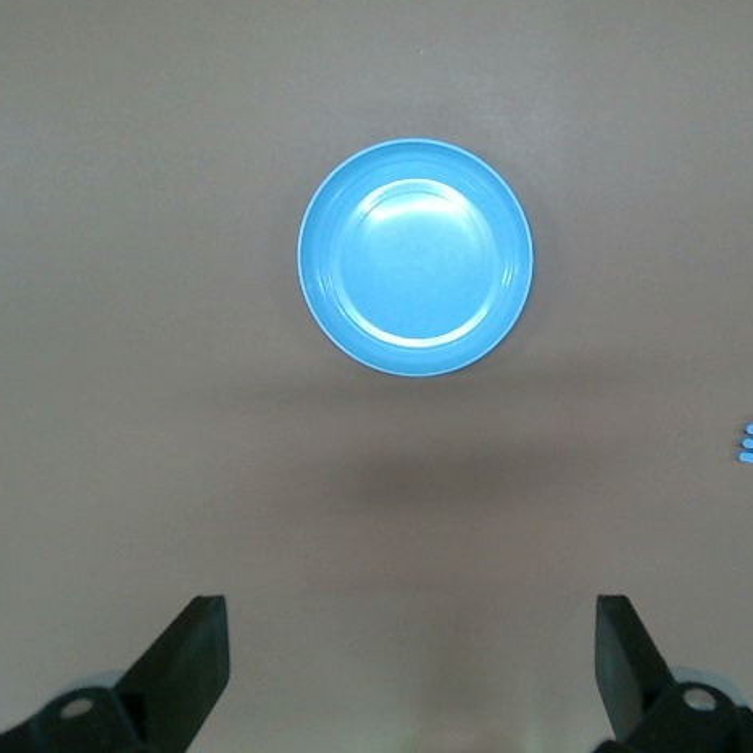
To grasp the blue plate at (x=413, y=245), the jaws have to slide left.
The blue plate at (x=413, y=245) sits 21.3 inches from the camera.
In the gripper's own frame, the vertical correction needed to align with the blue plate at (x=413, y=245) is 5.5 inches up.
